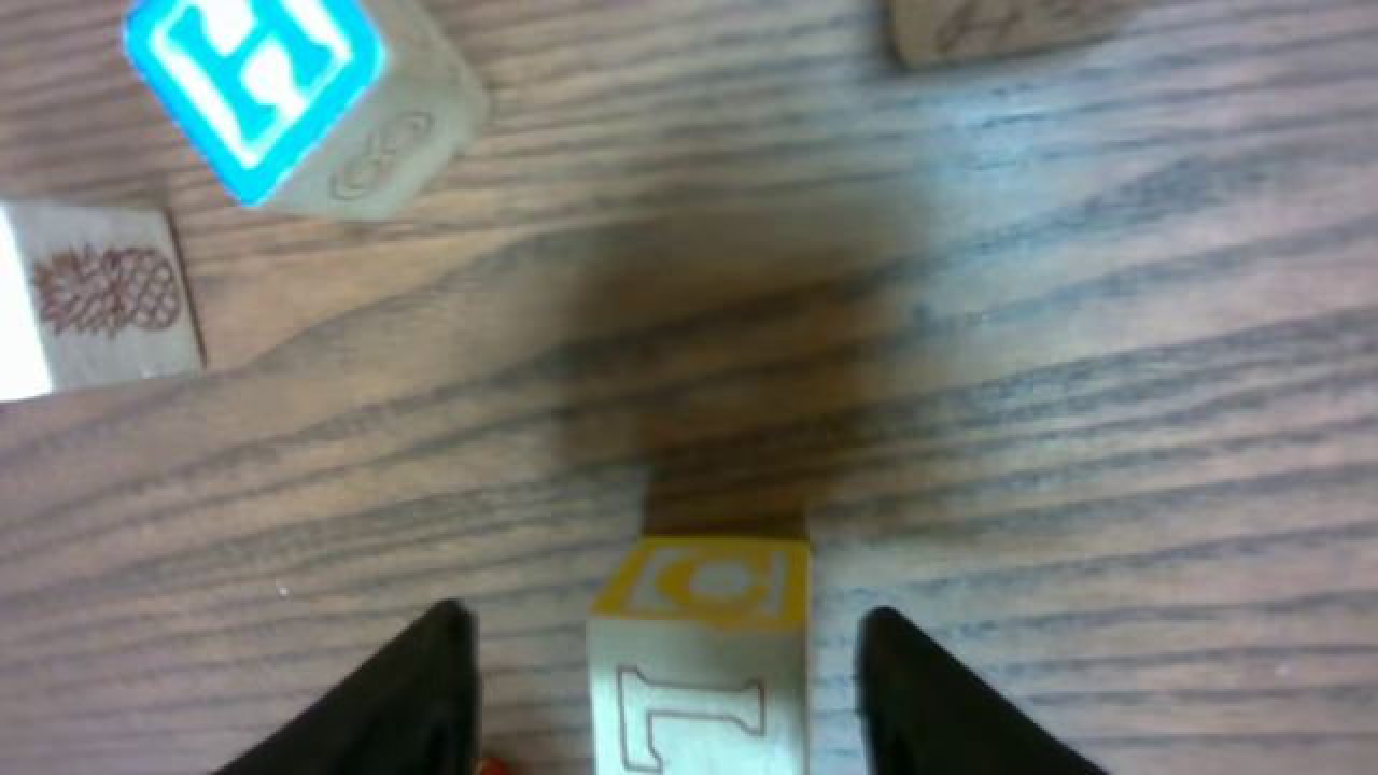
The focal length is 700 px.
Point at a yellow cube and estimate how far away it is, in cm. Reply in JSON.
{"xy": [700, 610], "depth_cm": 9.4}
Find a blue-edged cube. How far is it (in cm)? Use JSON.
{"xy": [324, 97], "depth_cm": 9.0}
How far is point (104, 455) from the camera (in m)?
0.147
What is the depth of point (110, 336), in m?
0.119
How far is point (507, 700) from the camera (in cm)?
13.5
